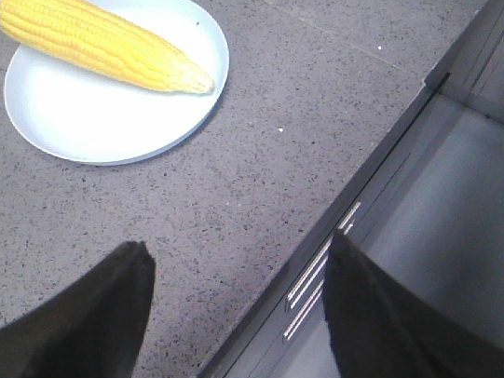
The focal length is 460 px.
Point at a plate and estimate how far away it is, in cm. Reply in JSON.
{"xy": [81, 115], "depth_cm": 37.3}
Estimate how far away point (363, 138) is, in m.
0.347
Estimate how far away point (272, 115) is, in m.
0.363
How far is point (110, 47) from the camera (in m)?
0.352
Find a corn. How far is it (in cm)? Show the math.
Position in the image: (44, 18)
Opposite edges: (93, 70), (117, 14)
Apparent size = √((117 − 93)² + (70 − 14)²) = 61 px
Real size ≈ 4.8 cm
Distance = focal length × real size ÷ apparent size = 460 × 4.8 ÷ 61 = 36.2 cm
